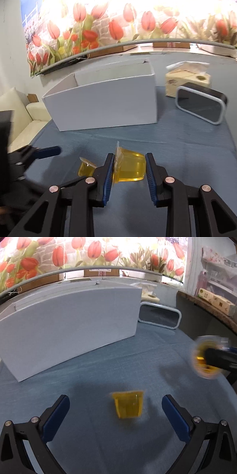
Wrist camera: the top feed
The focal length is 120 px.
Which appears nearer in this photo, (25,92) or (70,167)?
(70,167)

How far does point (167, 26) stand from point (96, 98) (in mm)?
420

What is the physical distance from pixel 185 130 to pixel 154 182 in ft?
0.703

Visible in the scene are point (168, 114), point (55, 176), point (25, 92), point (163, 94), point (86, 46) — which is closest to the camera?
point (55, 176)

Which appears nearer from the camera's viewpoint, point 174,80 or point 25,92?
point 174,80

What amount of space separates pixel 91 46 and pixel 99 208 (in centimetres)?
61.6

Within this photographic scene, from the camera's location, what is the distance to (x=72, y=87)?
44.1cm

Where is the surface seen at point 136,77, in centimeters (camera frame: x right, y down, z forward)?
(3.3, -7.8, 22.4)

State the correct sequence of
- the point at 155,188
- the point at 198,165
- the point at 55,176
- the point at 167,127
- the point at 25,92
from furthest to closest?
the point at 25,92, the point at 167,127, the point at 55,176, the point at 198,165, the point at 155,188

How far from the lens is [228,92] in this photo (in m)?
0.384

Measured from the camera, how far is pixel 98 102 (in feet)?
0.879

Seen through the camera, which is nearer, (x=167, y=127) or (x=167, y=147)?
(x=167, y=147)

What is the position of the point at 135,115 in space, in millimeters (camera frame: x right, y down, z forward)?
(39, -6, 279)

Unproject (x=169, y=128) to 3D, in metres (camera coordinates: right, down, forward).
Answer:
(0.115, 0.022, 0.259)

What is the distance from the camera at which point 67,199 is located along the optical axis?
0.199ft

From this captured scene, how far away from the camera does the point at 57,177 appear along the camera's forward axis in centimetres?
21.4

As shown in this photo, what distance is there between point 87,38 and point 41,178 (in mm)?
590

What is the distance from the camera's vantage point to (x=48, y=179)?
21.4cm

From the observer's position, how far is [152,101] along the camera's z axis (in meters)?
0.251

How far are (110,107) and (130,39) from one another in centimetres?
36.7

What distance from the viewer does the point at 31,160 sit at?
163 mm

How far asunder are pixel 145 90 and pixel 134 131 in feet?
0.317

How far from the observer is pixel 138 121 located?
11.28 inches
